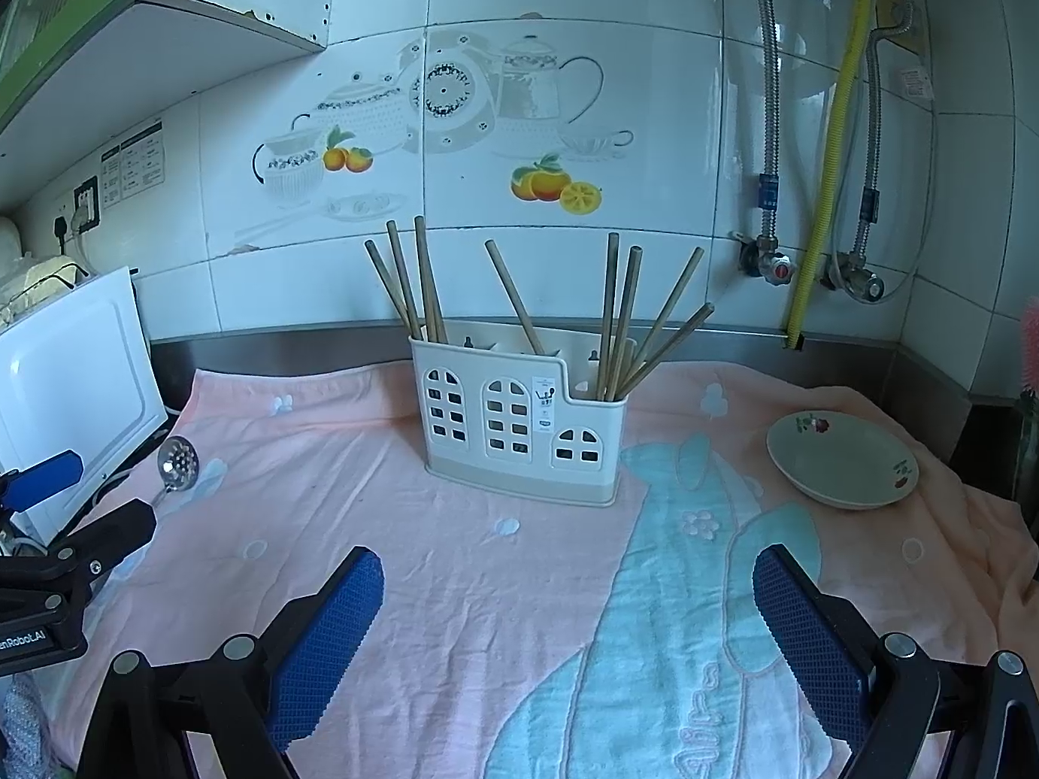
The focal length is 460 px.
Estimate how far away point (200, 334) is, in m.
0.514
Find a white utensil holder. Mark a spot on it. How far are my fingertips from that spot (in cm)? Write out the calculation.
Where the fingertips would meet: pixel (568, 549), depth ≈ 12.9 cm
White utensil holder: pixel (518, 433), depth ≈ 40.0 cm
Ahead = object depth - fingertip depth = 40.0 - 12.9 = 27.1 cm
Right of the fingertips ≈ -4.1 cm
Down from the fingertips ≈ -2.6 cm
Total distance = √(ahead² + right² + down²) = √(27.1² + (-4.1)² + (-2.6)²) = 27.5 cm
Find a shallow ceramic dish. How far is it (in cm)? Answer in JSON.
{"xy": [841, 471], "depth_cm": 44.9}
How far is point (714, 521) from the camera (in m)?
0.405
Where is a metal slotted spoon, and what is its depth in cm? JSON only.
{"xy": [177, 463], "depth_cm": 39.0}
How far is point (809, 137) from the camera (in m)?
0.417
